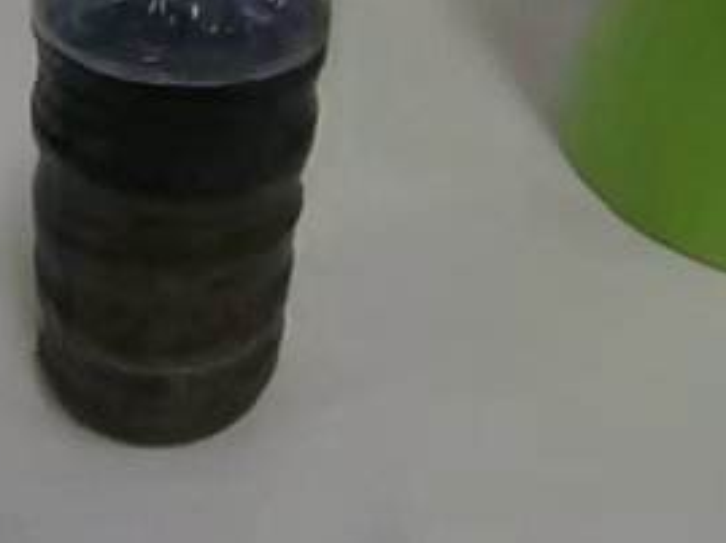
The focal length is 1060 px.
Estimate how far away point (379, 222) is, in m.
0.40
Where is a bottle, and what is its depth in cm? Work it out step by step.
Pixel: (168, 112)
Endpoints: (36, 76), (317, 76)
Size in the image = 317 − 36 = 281 px
Actual size ≈ 6.5 cm
Distance = focal length × actual size ÷ size in the image = 1060 × 6.5 ÷ 281 = 24.5 cm
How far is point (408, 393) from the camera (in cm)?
32.7
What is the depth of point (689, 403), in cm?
34.4
